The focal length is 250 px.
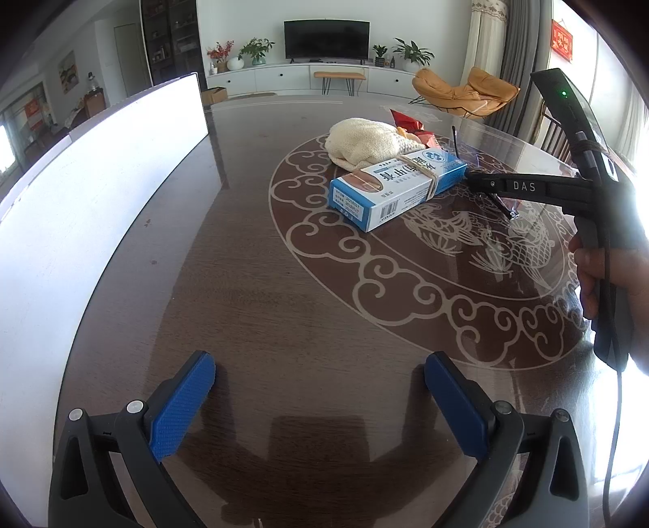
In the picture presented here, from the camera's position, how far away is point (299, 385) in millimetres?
107

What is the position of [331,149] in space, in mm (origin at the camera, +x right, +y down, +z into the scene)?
(12, -117, 199)

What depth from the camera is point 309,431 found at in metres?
0.095

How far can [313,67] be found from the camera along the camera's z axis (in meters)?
1.820

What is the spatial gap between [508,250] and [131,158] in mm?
330

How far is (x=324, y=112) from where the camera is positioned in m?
0.327

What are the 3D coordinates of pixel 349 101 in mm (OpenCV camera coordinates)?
(60, -335, 374)

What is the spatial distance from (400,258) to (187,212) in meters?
0.168

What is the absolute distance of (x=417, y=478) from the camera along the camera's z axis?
79 mm

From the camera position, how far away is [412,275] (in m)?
0.142

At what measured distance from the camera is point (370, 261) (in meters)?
0.148

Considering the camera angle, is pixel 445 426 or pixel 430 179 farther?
pixel 430 179

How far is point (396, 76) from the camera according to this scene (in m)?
1.792

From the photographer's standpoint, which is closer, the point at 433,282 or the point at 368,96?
the point at 433,282

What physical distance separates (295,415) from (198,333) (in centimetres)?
6.6

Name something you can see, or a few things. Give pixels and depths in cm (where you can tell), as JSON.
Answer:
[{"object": "long white panel", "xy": [102, 195]}, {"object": "box", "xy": [398, 183], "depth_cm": 16.1}]

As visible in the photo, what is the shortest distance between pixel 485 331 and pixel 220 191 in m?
0.224
